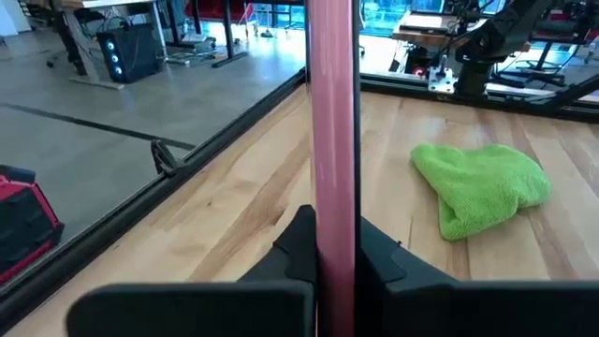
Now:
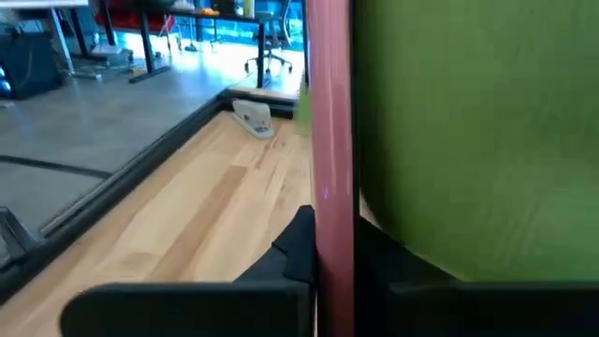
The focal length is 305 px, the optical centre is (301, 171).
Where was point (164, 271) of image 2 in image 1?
[265, 195]
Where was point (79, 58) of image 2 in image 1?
[171, 46]
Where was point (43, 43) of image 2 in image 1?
[146, 33]
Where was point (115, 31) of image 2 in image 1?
[201, 21]
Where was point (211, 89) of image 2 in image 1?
[283, 73]
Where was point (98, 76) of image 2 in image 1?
[187, 62]
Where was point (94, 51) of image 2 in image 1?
[183, 39]
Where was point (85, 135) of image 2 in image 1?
[177, 113]
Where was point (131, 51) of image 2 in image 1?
[214, 39]
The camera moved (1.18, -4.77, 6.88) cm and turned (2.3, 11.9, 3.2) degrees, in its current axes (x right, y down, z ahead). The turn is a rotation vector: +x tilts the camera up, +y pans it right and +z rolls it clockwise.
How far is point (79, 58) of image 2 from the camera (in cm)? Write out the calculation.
In image 1: (171, 46)
Lens distortion: small
With the camera's turn undone = (171, 46) rotated by (-2.3, -11.9, -3.2) degrees = (83, 56)
Parallax in x = 83 − 79 = 4 px, too small to triangulate
Depth ≈ 314.8 cm
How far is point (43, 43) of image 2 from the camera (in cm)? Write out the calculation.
In image 1: (146, 33)
Lens distortion: small
With the camera's turn undone = (146, 33) rotated by (-2.3, -11.9, -3.2) degrees = (51, 41)
Parallax in x = 51 − 43 = 8 px, too small to triangulate
Depth ≈ 252.2 cm
